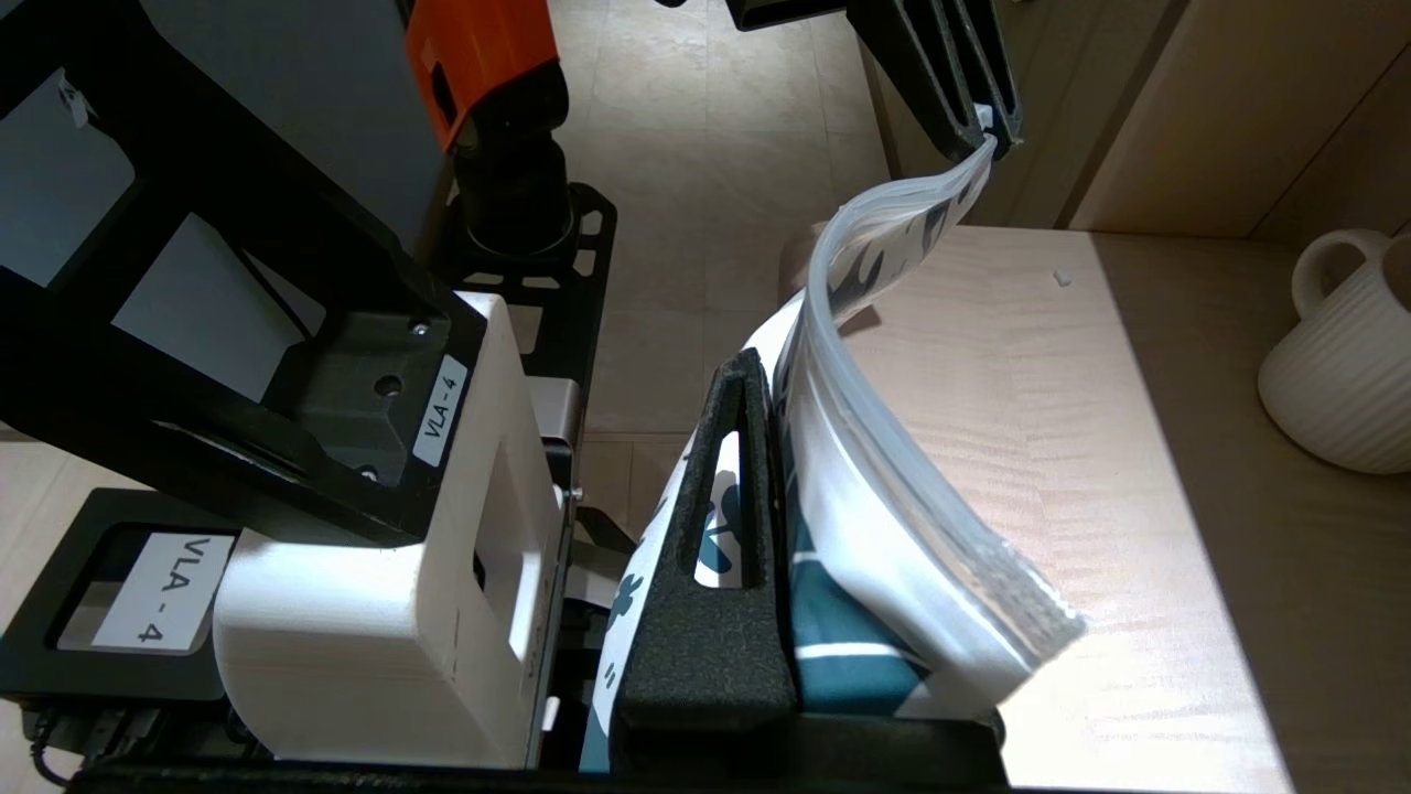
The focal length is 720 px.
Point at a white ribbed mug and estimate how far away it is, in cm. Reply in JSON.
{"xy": [1335, 373], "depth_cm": 36.0}
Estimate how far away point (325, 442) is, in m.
0.215
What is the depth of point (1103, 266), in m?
0.470
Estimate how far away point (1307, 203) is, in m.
0.456
